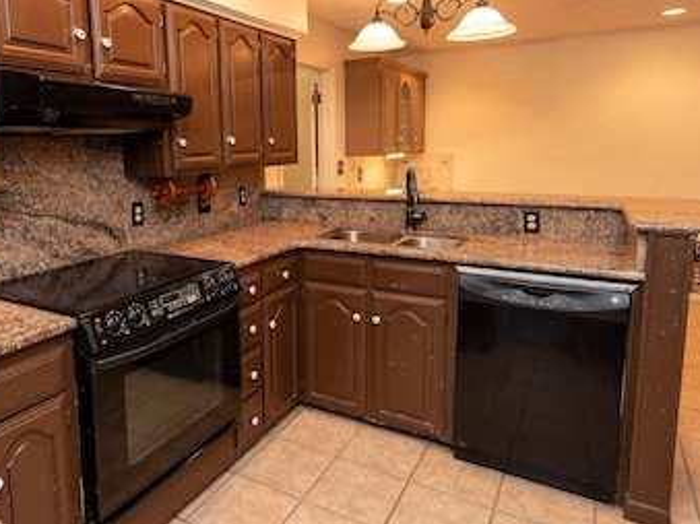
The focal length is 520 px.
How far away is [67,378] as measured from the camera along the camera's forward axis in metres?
1.50

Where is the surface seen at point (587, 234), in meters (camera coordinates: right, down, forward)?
(1.10, -0.16, 2.73)

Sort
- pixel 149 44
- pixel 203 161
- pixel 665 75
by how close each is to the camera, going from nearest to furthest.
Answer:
1. pixel 149 44
2. pixel 203 161
3. pixel 665 75

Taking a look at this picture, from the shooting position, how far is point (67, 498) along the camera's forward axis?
1.55 metres

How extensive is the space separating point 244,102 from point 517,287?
5.14 feet

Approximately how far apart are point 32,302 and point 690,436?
118 inches

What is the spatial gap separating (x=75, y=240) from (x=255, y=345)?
3.06 ft

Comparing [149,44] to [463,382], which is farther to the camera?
[463,382]

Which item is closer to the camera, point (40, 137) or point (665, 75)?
point (40, 137)

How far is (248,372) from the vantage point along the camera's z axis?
2418 mm

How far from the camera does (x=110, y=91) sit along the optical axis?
1.64m

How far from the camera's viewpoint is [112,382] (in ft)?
5.20

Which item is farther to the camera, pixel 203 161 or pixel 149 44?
pixel 203 161

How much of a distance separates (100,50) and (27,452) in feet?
4.51

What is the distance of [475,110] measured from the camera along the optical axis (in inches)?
214

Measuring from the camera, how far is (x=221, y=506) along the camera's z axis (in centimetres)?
215

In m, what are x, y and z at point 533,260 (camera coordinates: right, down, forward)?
(0.71, -0.02, 2.26)

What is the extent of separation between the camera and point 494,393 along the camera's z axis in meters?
2.43

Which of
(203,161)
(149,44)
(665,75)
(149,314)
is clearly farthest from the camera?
(665,75)

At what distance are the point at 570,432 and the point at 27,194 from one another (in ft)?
7.73

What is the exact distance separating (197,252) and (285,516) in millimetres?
1147

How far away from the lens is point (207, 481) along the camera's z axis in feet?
7.30

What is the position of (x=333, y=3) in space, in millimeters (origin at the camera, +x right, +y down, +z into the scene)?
(-131, -1789, 3455)
